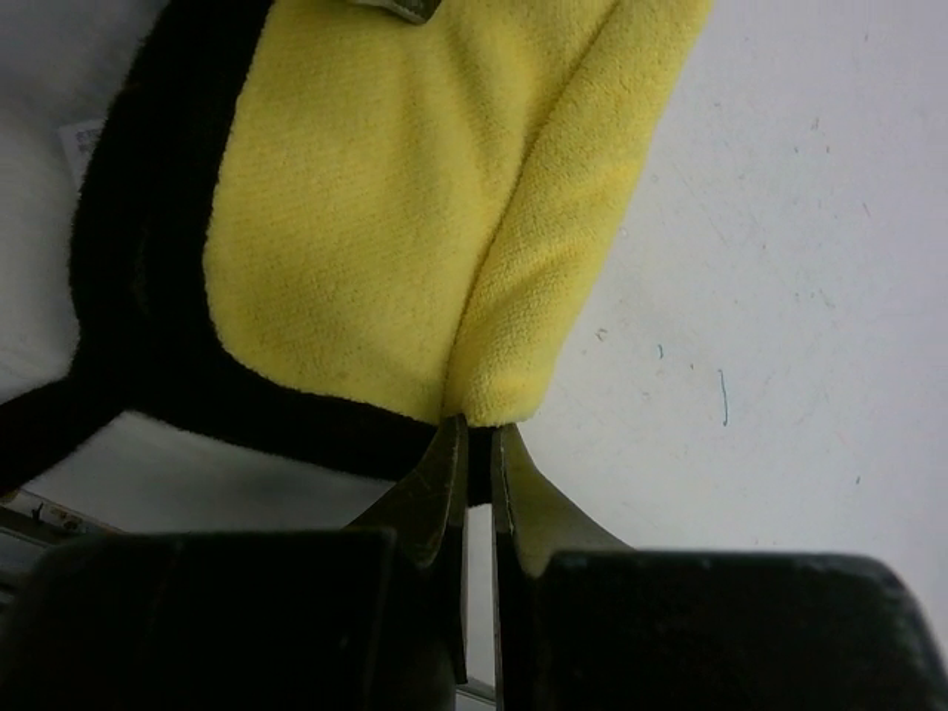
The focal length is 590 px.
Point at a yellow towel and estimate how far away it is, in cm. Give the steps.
Position in the image: (425, 184)
Endpoints: (233, 126), (617, 224)
Apparent size = √((617 - 233)² + (224 - 126)²) = 396 px
True size ≈ 10.2 cm
Distance from the camera = focal length × true size / apparent size = 590 × 10.2 / 396 = 15.2 cm
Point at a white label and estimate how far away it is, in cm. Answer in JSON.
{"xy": [80, 137], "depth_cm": 11.5}
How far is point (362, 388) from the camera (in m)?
0.147
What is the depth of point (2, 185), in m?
0.110
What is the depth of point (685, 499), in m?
0.229
